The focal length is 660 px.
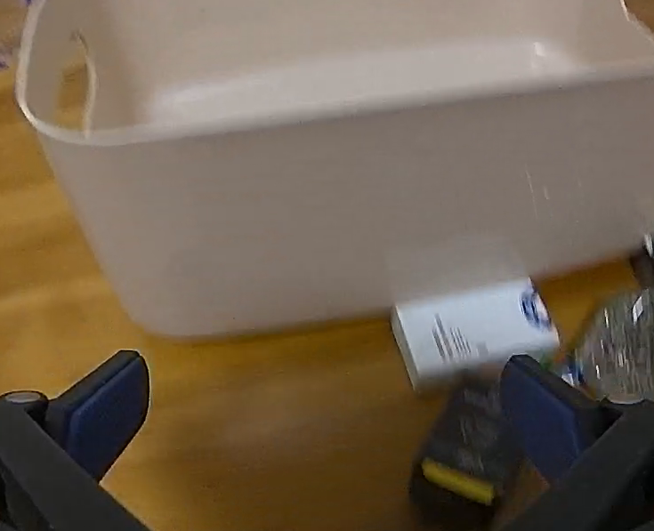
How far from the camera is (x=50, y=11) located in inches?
9.46

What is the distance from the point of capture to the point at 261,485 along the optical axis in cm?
23.0

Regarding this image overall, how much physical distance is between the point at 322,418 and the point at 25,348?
134 millimetres

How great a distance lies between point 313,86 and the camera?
377 mm

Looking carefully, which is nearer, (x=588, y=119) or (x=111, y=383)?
(x=111, y=383)

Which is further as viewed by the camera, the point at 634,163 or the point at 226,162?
the point at 634,163

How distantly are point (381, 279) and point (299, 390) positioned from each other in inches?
2.14

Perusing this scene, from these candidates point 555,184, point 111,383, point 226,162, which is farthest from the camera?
point 555,184

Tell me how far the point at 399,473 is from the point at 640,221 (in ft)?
0.466

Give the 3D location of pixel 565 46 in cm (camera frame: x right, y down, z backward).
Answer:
(15.0, -13.5, -38.1)

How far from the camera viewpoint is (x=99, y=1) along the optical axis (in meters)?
0.302

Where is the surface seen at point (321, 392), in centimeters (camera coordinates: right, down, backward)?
(-0.2, 4.9, -25.4)

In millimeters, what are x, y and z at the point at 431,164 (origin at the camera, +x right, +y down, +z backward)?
(32, -30, -199)

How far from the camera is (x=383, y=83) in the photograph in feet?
1.241

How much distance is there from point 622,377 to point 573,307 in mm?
47

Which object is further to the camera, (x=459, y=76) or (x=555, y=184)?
(x=459, y=76)

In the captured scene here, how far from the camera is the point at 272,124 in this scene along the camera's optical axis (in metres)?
0.175

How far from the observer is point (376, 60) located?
15.21 inches

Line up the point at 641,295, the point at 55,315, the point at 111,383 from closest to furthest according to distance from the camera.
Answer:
the point at 111,383, the point at 641,295, the point at 55,315

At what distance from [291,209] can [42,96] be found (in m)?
0.095

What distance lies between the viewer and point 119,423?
127 millimetres

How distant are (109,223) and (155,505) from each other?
0.337 ft

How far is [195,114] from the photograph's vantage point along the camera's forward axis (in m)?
0.367
